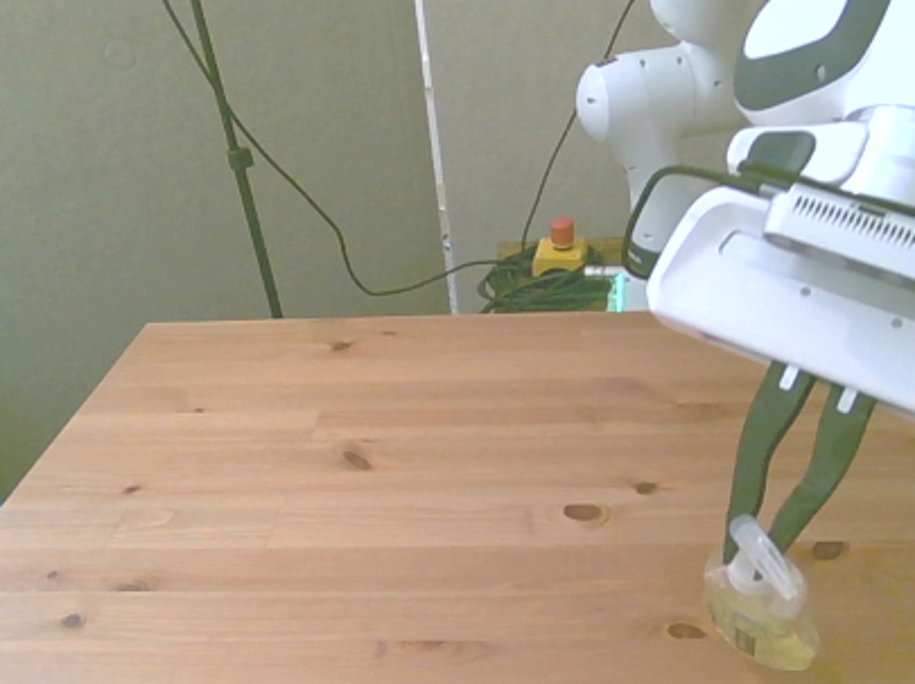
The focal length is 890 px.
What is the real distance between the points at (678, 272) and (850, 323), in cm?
8.9
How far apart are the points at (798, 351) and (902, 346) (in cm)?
4.6
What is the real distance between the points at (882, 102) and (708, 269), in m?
0.11
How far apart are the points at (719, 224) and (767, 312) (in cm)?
5.4
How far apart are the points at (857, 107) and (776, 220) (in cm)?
6.4
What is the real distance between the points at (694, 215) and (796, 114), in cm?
9.1
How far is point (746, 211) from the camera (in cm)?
44.8
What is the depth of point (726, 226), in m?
0.45
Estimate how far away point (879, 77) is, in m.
0.43
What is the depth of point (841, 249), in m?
0.43
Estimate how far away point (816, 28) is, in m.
0.45
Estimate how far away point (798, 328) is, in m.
0.42
